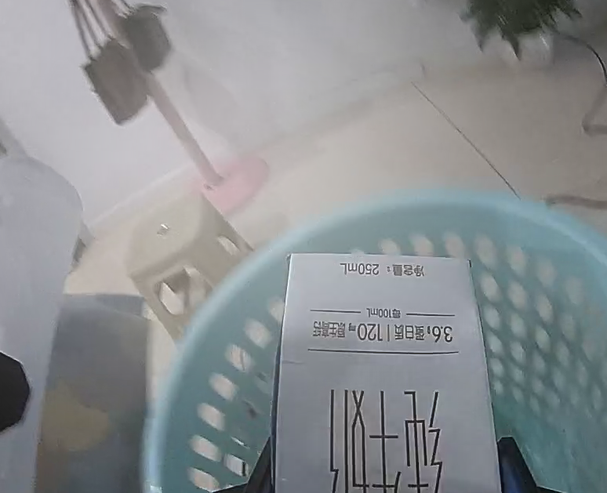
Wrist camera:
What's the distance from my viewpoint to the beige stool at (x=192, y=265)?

From the lens, the beige stool at (x=192, y=265) is about 1.09 metres away.

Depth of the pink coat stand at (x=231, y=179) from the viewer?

The distance between the lens and the pink coat stand at (x=231, y=179) is 1.67 metres.

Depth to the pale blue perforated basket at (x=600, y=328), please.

The pale blue perforated basket at (x=600, y=328) sits 0.21 metres from the camera.

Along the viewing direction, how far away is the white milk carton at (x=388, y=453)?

The white milk carton at (x=388, y=453) lies at roughly 0.10 metres from the camera.

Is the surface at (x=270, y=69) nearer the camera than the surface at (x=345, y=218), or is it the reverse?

Of the surface at (x=270, y=69) and the surface at (x=345, y=218), the lower depth value goes to the surface at (x=345, y=218).

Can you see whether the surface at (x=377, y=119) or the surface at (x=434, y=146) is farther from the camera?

Of the surface at (x=377, y=119) and the surface at (x=434, y=146), the camera is farther from the surface at (x=377, y=119).

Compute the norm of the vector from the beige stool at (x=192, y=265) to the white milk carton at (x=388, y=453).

The vector from the beige stool at (x=192, y=265) to the white milk carton at (x=388, y=453) has a length of 1.02 metres.

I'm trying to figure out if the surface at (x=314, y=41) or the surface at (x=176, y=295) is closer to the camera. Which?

Of the two, the surface at (x=314, y=41) and the surface at (x=176, y=295), the one nearest the camera is the surface at (x=176, y=295).

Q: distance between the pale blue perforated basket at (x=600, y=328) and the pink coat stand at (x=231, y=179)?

The segment joining the pale blue perforated basket at (x=600, y=328) and the pink coat stand at (x=231, y=179) has a length of 1.54 metres.

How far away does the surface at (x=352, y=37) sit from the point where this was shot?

Relative to the camera, the surface at (x=352, y=37) sits at a depth of 1.60 metres.

